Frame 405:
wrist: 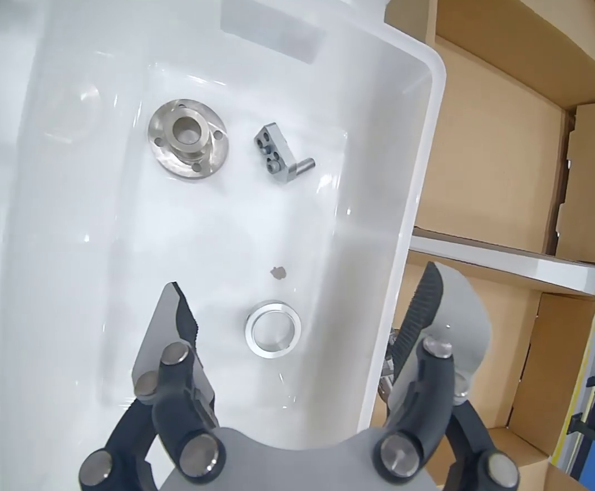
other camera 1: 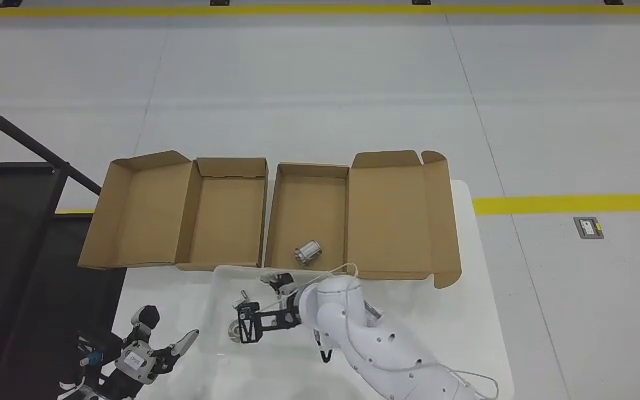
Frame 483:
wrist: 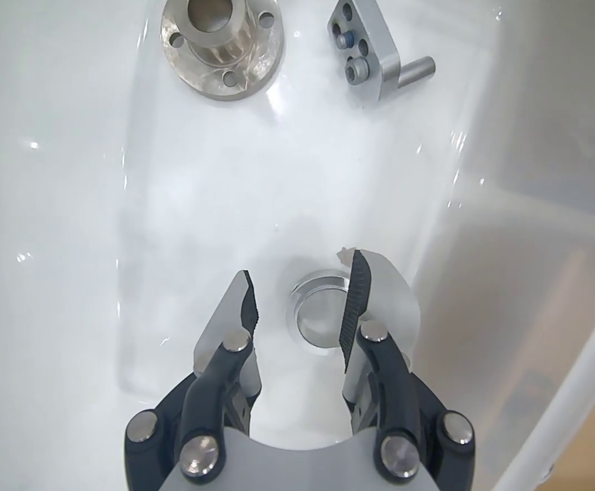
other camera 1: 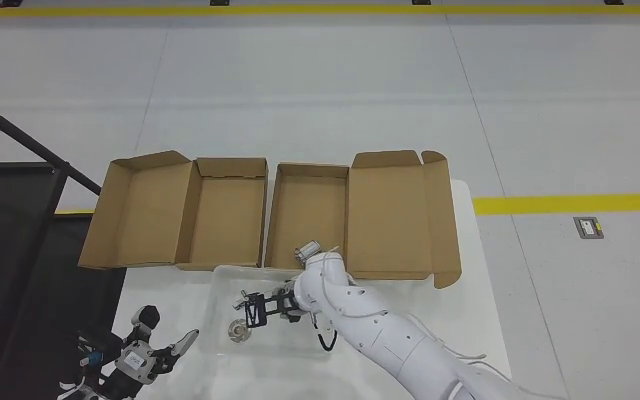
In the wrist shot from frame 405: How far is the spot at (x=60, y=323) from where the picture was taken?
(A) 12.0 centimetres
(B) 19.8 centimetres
(B)
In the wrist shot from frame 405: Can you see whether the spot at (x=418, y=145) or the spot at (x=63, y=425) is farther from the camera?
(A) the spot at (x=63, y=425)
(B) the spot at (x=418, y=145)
(A)
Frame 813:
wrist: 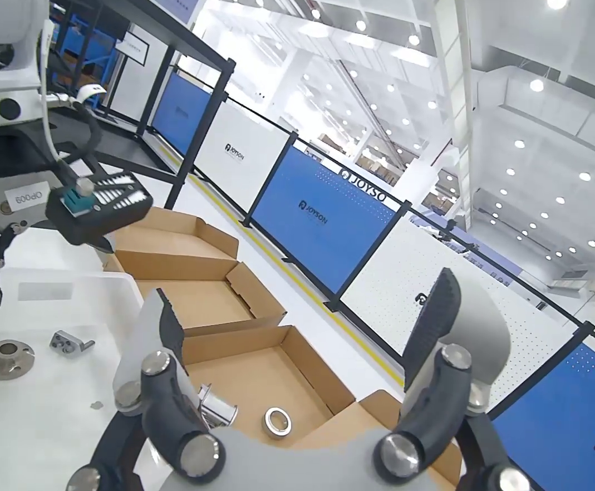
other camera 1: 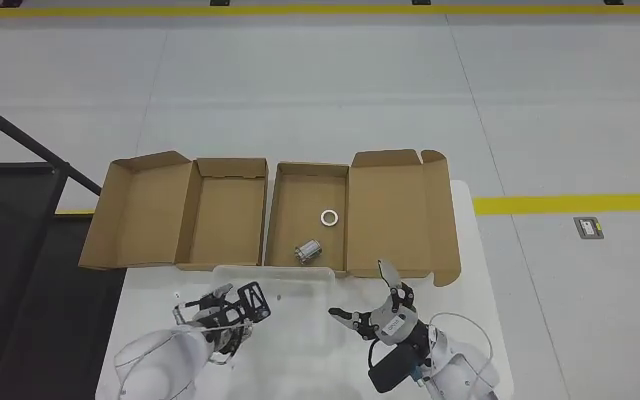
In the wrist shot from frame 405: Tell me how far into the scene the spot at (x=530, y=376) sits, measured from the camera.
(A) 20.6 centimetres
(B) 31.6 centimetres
(B)
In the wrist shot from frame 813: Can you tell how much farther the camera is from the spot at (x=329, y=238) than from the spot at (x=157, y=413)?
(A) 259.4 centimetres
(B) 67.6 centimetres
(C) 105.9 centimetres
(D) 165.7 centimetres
(C)
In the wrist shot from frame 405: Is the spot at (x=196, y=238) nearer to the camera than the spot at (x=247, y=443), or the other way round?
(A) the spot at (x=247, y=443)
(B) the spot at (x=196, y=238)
(A)
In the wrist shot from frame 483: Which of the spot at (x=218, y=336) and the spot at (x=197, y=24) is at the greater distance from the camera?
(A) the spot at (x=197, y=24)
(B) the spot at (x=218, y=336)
(A)
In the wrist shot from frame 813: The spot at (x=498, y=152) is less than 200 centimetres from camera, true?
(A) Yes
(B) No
(B)
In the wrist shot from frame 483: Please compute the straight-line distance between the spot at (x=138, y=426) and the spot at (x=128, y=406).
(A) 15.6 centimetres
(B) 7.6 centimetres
(A)
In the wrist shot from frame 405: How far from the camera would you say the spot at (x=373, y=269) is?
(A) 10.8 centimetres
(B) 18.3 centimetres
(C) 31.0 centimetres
(B)
